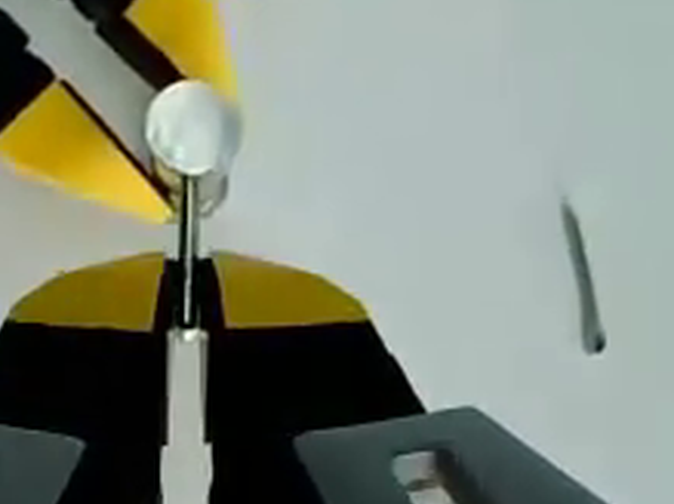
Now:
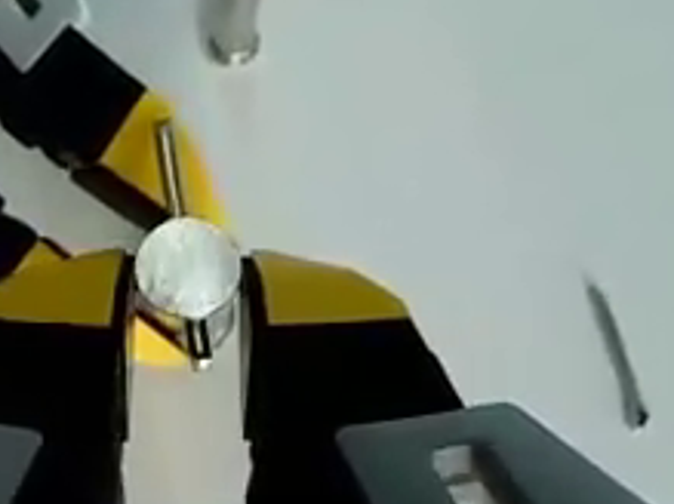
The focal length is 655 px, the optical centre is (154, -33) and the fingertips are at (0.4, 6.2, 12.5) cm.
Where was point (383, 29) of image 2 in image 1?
out of view
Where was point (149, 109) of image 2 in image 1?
out of view
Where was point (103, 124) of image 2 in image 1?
out of view
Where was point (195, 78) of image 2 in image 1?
out of view
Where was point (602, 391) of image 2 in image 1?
[565, 312]
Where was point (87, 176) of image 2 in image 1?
[111, 30]
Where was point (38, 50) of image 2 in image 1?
out of view
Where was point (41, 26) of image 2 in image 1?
out of view
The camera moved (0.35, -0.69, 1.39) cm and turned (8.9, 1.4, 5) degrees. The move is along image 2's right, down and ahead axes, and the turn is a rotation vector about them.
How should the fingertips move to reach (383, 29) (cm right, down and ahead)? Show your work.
In image 1: out of view, so can't triangulate
Depth by eye ~ 21.3 cm
Right of the camera ~ 7.8 cm
Down from the camera ~ 2.1 cm
Offset = (right, down, depth) - fingertips = (7.8, 2.1, 21.3) - (0.4, 6.2, 12.5) = (7.4, -4.1, 8.8) cm
Would the fingertips close on that exact spot? no
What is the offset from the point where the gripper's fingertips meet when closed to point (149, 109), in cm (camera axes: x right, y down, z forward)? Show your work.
In image 1: out of view, so can't triangulate
Depth by eye ~ 13.5 cm
Right of the camera = (x - centre x) * depth / focal length = (149 - 154) * 13.5 / 655 = -0.1 cm
Down from the camera = (y - centre y) * depth / focal length = (109 - (-33)) * 13.5 / 655 = 2.9 cm
Offset = (right, down, depth) - fingertips = (-0.1, 2.9, 13.5) - (0.4, 6.2, 12.5) = (-0.5, -3.3, 1.0) cm
Would the fingertips close on that exact spot? no
